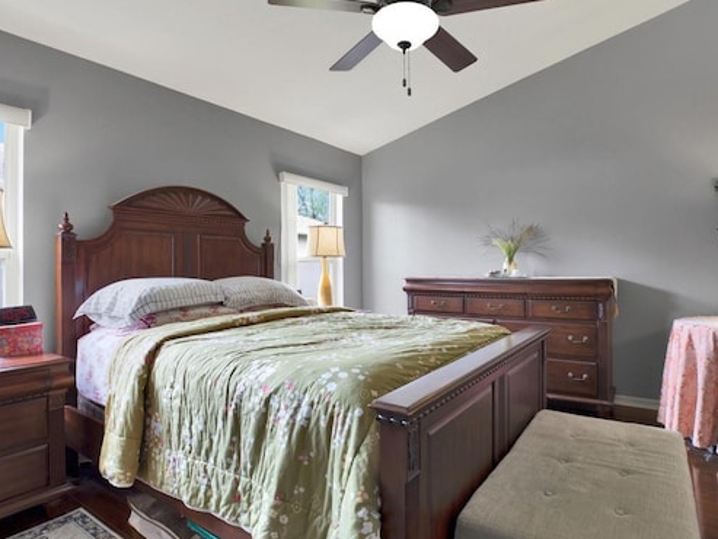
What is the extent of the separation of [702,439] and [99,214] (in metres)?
3.96

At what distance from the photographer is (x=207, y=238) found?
342cm

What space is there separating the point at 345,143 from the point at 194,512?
3926 millimetres

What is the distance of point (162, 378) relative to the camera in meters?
1.82

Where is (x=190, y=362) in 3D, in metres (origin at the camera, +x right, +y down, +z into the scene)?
(-0.66, 0.36, 1.76)

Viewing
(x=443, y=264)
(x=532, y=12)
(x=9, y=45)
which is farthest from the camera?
(x=443, y=264)

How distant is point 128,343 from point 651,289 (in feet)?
12.3

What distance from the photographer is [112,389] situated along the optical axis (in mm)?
2004

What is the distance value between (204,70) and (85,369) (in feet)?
6.95

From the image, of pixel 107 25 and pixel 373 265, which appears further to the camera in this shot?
pixel 373 265

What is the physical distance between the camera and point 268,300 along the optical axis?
3.08 meters

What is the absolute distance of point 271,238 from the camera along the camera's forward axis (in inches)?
162

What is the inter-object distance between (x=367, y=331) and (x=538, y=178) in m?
2.70

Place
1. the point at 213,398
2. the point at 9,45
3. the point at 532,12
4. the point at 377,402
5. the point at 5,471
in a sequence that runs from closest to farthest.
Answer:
the point at 377,402 < the point at 213,398 < the point at 5,471 < the point at 9,45 < the point at 532,12

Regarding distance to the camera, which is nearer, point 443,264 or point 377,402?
point 377,402

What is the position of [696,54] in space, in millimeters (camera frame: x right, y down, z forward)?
(2585, -1645, 3423)

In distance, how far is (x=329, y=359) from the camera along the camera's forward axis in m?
1.55

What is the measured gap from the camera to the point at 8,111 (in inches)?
96.1

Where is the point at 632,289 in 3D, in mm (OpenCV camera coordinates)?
(2253, 161, 3698)

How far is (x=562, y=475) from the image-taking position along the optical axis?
147cm

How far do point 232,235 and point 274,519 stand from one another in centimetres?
261

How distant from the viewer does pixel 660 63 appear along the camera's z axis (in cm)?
355
